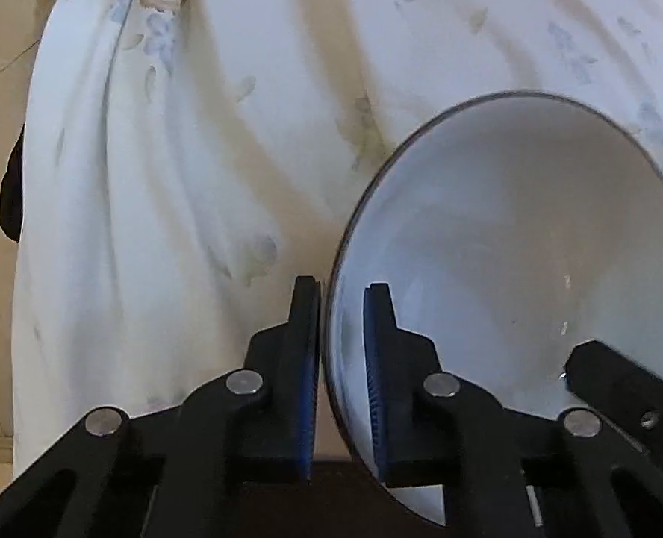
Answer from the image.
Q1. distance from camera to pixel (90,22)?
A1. 13.8 cm from the camera.

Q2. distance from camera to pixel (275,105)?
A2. 14.4 cm from the camera.

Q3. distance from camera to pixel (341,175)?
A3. 14.9 cm from the camera.

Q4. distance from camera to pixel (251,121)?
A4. 14.2 cm from the camera.

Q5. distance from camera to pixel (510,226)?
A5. 14.3 cm from the camera.

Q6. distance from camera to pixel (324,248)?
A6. 14.8 cm from the camera.

